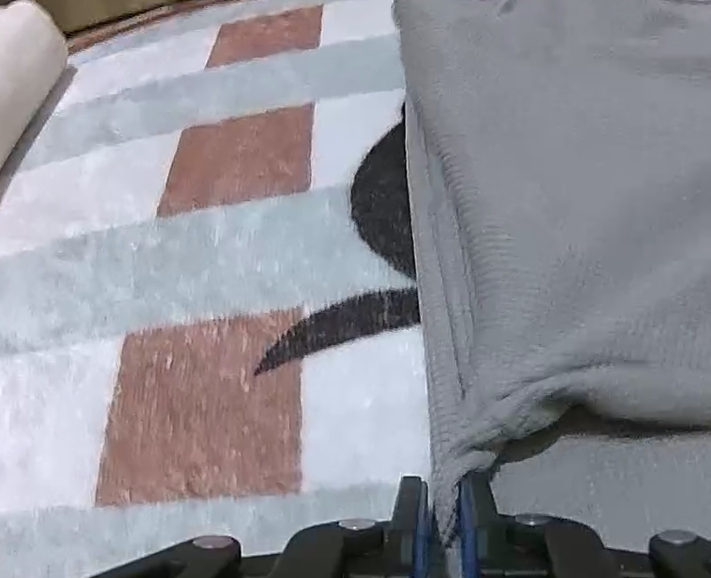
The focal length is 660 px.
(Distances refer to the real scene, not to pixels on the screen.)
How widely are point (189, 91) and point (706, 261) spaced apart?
11.05 inches

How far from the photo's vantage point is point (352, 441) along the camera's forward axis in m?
0.19

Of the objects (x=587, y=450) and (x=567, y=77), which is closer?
(x=587, y=450)

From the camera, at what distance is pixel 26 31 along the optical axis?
1.182ft

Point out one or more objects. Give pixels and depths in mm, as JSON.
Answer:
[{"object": "grey sweater", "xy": [653, 190], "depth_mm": 206}, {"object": "patterned rug", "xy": [218, 288], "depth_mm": 243}]

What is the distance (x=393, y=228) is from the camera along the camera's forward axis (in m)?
0.25

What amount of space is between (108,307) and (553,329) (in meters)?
0.17

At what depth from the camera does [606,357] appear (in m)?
0.17

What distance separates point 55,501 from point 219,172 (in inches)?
6.23

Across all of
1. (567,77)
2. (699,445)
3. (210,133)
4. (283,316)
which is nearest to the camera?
(699,445)

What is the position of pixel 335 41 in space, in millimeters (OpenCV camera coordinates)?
(-14, -141, 364)

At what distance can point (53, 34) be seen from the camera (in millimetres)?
386

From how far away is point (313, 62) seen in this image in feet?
1.15

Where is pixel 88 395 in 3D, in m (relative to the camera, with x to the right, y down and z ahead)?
(-0.095, 0.035, 0.220)

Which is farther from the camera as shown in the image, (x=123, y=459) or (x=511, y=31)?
(x=511, y=31)

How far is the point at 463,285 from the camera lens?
201 millimetres

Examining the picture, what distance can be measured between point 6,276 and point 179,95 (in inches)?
5.54

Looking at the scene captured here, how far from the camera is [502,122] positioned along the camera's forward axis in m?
0.24
